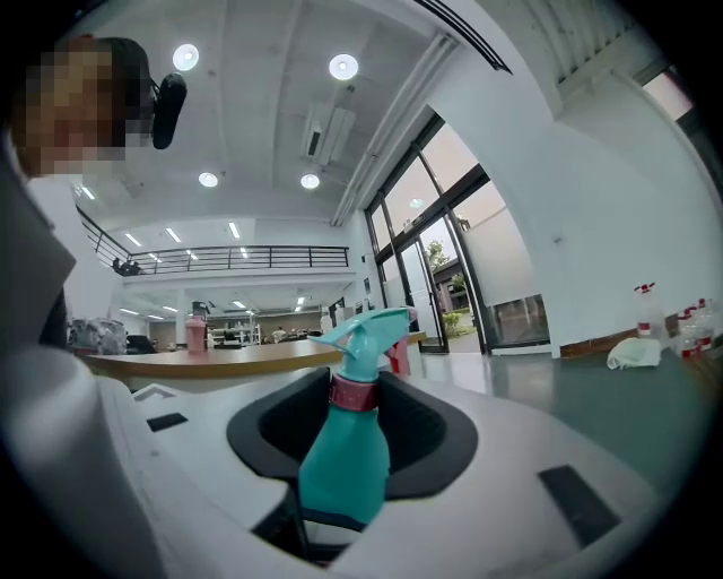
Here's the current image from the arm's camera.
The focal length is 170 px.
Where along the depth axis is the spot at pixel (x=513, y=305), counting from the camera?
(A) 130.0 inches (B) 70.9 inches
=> (B)
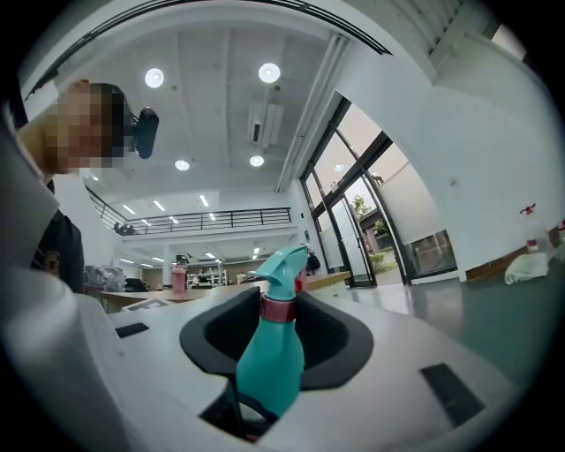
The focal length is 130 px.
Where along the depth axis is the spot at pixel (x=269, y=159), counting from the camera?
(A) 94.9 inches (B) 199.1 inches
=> (B)
